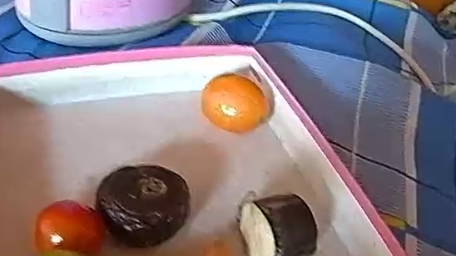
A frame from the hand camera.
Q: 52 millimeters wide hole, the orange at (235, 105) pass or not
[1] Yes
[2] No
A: 1
